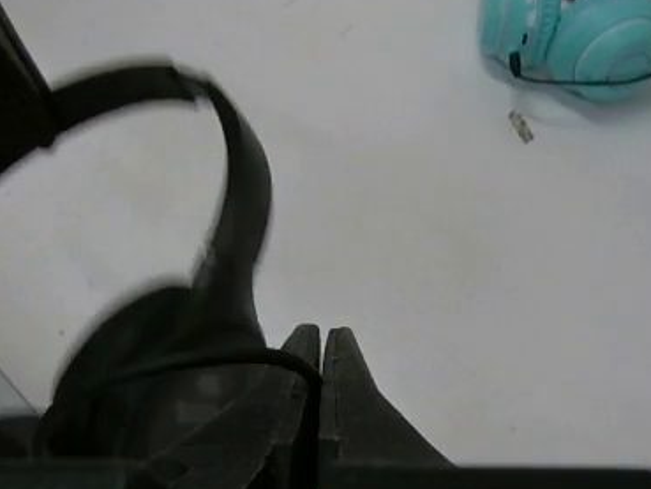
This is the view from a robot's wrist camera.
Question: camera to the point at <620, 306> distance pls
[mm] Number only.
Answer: 441

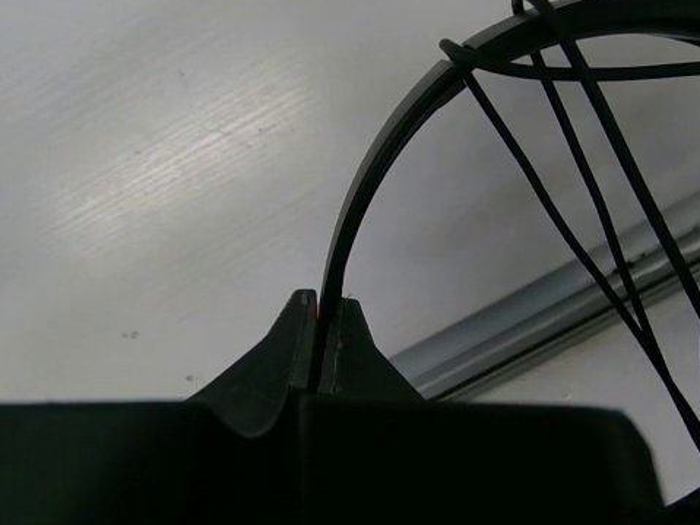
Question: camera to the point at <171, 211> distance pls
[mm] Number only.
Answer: 299

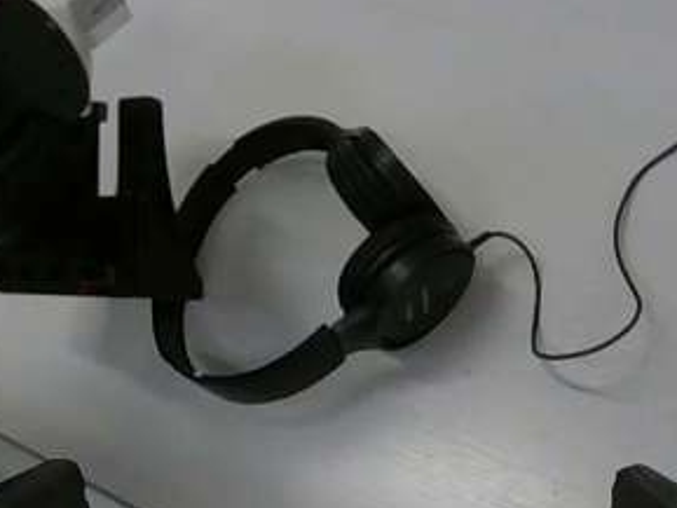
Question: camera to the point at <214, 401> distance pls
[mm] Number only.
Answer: 505

